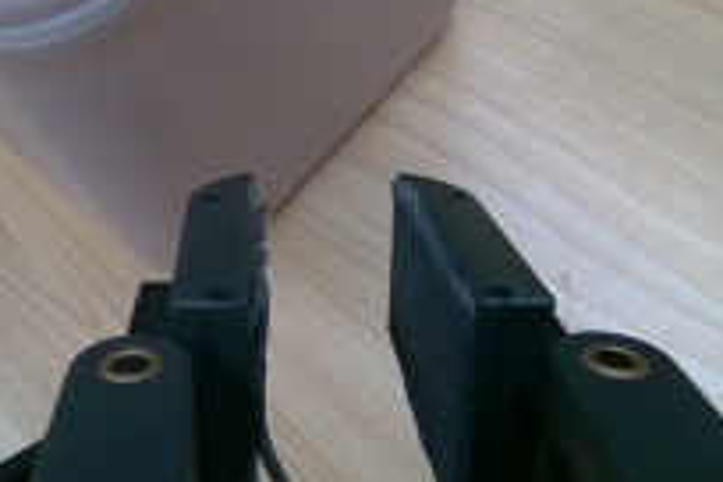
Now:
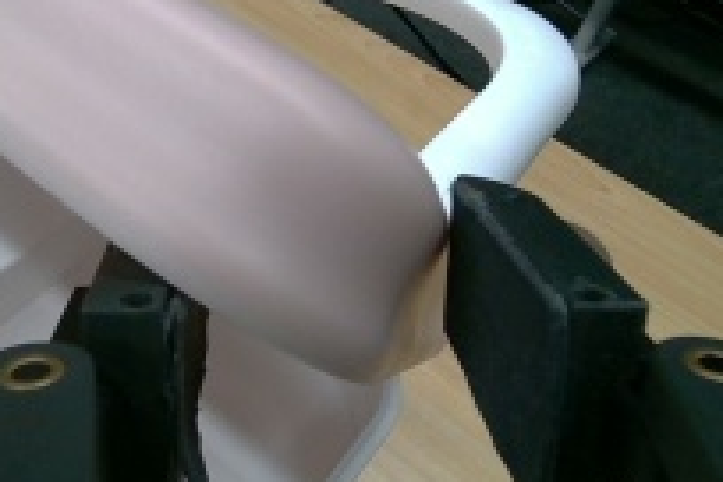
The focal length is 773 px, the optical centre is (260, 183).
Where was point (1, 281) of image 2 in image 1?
out of view
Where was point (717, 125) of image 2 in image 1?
out of view
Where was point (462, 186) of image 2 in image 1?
on the gripper
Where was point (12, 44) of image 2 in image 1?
out of view
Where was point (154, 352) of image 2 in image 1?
on the gripper
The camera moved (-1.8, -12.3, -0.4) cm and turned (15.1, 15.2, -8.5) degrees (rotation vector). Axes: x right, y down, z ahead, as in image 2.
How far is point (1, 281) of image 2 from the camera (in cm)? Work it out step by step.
Same point in image 1: out of view, so can't triangulate
Depth by eye ≈ 22.3 cm
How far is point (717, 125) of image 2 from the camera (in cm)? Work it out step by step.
Same point in image 1: out of view, so can't triangulate
Depth by eye ≈ 161.4 cm
